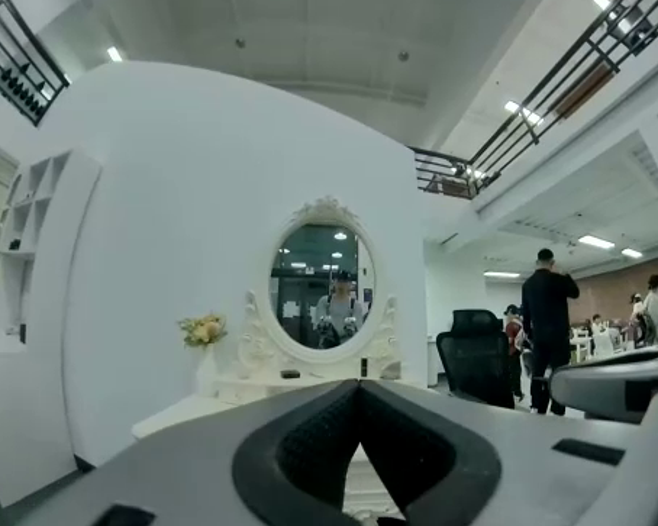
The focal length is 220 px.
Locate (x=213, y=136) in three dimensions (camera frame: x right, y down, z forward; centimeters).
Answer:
(-65.6, -70.4, 109.6)

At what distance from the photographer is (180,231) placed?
94.6 cm

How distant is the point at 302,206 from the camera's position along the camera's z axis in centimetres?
97.1

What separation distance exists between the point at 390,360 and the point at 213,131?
1496 millimetres

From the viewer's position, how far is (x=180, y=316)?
84.6 cm

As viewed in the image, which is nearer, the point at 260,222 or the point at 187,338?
the point at 187,338

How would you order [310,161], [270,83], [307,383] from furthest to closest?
[270,83] > [310,161] > [307,383]

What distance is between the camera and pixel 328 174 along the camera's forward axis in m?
1.04

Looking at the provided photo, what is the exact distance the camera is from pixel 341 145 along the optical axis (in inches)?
43.49

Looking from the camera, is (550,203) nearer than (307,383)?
No

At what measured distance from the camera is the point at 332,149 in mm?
1091

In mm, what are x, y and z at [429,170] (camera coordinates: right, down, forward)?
(1555, -1495, 3107)

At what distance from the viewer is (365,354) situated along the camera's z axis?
2.711 feet

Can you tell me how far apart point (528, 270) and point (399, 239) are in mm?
4798

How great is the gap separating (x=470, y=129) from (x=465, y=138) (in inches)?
8.44

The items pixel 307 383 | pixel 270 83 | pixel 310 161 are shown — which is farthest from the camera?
pixel 270 83

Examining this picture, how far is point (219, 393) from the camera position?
2.216ft

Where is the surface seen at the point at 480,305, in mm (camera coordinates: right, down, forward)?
(2847, 784, 3507)

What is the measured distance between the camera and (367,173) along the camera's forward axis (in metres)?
1.07

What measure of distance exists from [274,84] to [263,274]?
15.820 feet

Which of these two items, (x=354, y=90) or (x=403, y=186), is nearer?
(x=403, y=186)

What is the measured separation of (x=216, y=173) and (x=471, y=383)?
1.80 metres

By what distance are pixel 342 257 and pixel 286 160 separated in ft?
1.87
